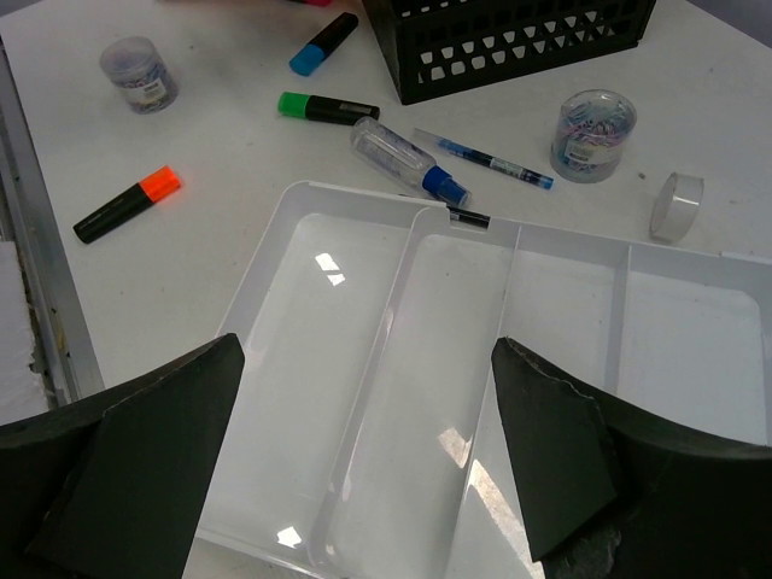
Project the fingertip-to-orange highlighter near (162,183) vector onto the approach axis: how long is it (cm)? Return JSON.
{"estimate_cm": 28.8}
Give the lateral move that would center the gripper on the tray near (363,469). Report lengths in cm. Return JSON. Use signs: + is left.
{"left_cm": 0.9}
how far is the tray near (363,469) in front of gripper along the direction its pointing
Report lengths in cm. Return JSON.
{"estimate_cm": 2.9}
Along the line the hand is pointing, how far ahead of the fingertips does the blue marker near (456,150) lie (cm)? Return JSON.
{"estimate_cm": 30.5}
